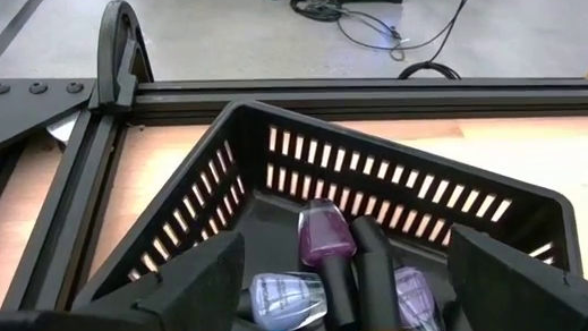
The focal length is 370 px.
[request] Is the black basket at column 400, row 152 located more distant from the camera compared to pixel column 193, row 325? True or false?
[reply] True.
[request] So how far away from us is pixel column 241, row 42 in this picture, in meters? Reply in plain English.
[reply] It's about 1.836 metres away.
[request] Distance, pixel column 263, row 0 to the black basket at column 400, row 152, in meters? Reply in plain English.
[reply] Approximately 2.190 metres.
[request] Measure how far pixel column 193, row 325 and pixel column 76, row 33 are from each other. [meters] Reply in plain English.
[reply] Somewhere around 2.185 metres.
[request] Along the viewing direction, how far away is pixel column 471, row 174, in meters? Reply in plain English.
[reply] It's 0.152 metres away.
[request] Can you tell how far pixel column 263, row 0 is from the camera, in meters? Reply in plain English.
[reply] 2.126 metres.
